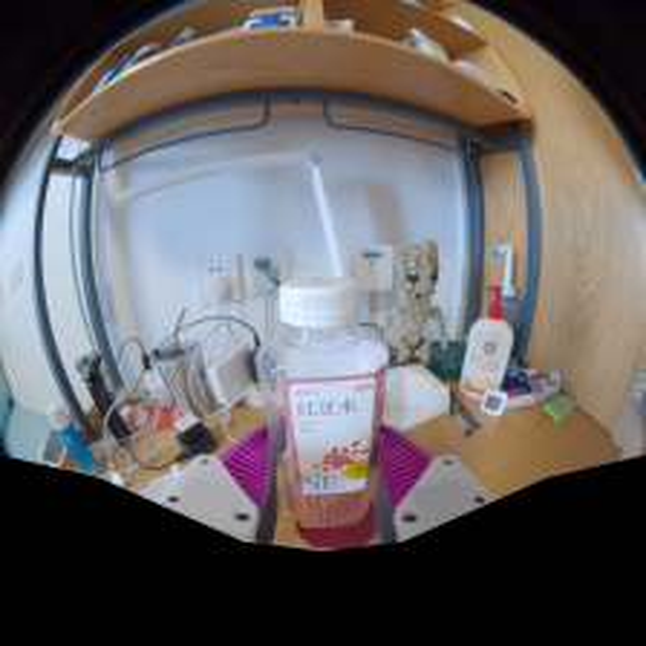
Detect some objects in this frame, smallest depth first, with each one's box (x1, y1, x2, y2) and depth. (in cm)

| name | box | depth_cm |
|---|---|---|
| black power adapter | [176, 412, 216, 456] | 27.5 |
| white pump bottle | [459, 286, 513, 398] | 32.2 |
| white tissue pack | [384, 366, 450, 430] | 32.3 |
| robot figurine | [392, 239, 447, 366] | 33.6 |
| blue bottle | [490, 245, 519, 337] | 37.8 |
| wall socket | [193, 254, 245, 306] | 40.8 |
| wall socket | [349, 245, 395, 291] | 43.3 |
| wall socket | [242, 251, 291, 297] | 43.6 |

